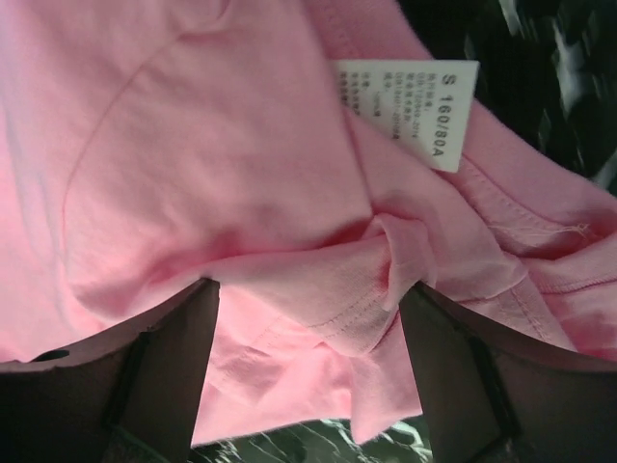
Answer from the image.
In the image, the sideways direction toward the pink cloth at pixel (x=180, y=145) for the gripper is left.
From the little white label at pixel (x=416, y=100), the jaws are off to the left as seen in the photo.
